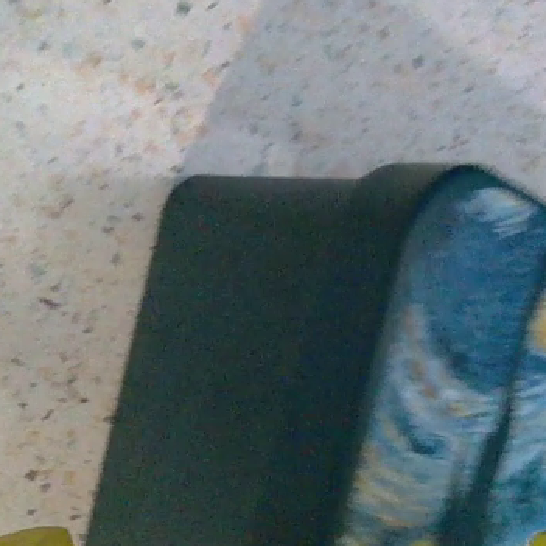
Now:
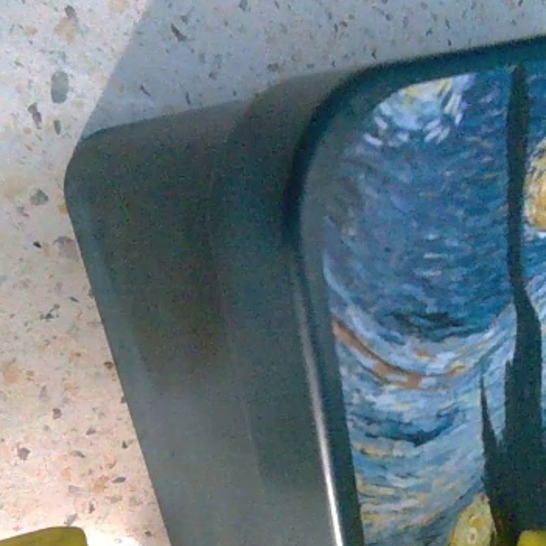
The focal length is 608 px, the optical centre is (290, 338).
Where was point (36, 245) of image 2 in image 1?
out of view
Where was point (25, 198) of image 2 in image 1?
out of view
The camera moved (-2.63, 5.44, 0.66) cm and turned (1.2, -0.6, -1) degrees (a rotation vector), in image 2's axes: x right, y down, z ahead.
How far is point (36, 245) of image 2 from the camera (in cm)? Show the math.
In image 1: out of view, so can't triangulate
Depth by eye ~ 11.1 cm
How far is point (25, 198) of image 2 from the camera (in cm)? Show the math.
In image 1: out of view, so can't triangulate
Depth by eye ~ 10.8 cm
